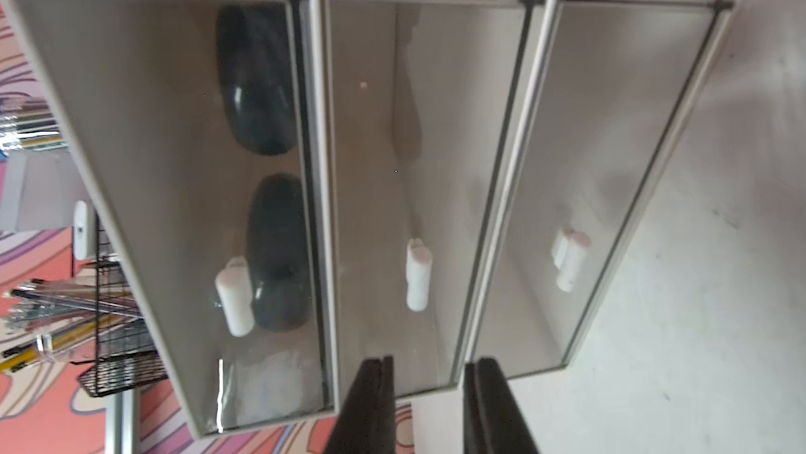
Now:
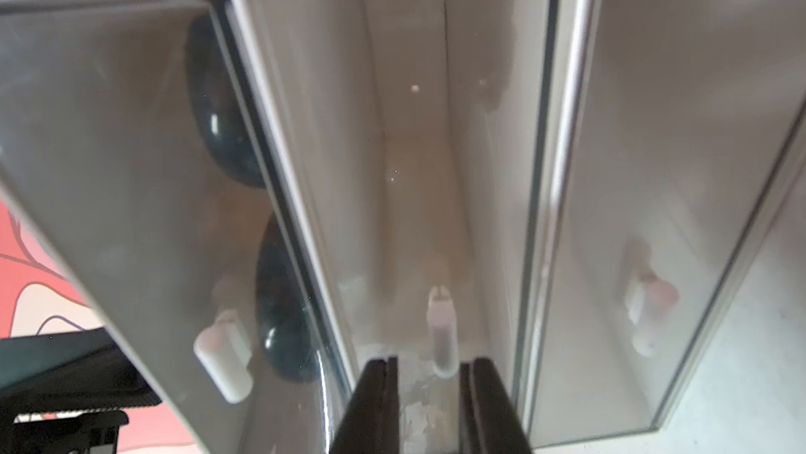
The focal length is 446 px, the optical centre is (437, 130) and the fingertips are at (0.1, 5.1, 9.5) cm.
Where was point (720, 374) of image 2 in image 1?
[612, 308]
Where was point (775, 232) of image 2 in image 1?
[653, 199]
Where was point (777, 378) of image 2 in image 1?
[652, 302]
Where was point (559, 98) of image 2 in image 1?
[521, 101]
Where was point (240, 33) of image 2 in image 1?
[308, 29]
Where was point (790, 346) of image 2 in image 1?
[661, 278]
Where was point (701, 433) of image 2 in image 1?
[598, 360]
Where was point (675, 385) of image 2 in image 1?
[581, 324]
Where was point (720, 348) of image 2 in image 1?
[614, 289]
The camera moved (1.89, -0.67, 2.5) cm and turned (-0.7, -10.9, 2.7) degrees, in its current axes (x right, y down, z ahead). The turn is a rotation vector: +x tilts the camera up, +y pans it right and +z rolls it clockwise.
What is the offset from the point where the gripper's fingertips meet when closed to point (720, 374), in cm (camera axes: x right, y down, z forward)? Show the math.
In image 1: (612, 308)
Lens distortion: small
Corrected for the turn = (612, 308) rotated by (0.7, 10.9, -2.7) degrees = (727, 308)
Parallax in y = 308 - 374 = -66 px
Pixels from centre = 308 - 130 = 178 px
Depth = (focal length * move down - pixels from centre * move ahead) / parallax = (446 * (-0.67) - 178 * 2.5) / (-66) = (-298.82 - 445) / (-66) = -743.82 / (-66) = 11.3 cm
Right of the camera ~ 7.2 cm
Down from the camera ~ 5.8 cm
From the fingertips = (right, down, depth) - fingertips = (7.2, 5.8, 11.3) - (0.1, 5.1, 9.5) = (7.1, 0.7, 1.8) cm
Would closing now pinch that exact spot? no
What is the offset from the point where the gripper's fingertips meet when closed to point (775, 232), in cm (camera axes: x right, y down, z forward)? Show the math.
In image 1: (653, 199)
Lens distortion: small
Corrected for the turn = (653, 199) rotated by (0.7, 10.9, -2.7) degrees = (773, 188)
Parallax in y = 188 - 232 = -44 px
Pixels from centre = 188 - 130 = 58 px
Depth = (focal length * move down - pixels from centre * move ahead) / parallax = (446 * (-0.67) - 58 * 2.5) / (-44) = (-298.82 - 145) / (-44) = -443.82 / (-44) = 10.1 cm
Right of the camera = (x - centre x) * depth / focal length = (775 - 437) * 10.1 / 446 = 7.7 cm
Down from the camera = (y - centre y) * depth / focal length = (232 - 130) * 10.1 / 446 = 2.3 cm
From the fingertips = (right, down, depth) - fingertips = (7.7, 2.3, 10.1) - (0.1, 5.1, 9.5) = (7.6, -2.8, 0.6) cm
Would closing now pinch that exact spot? no
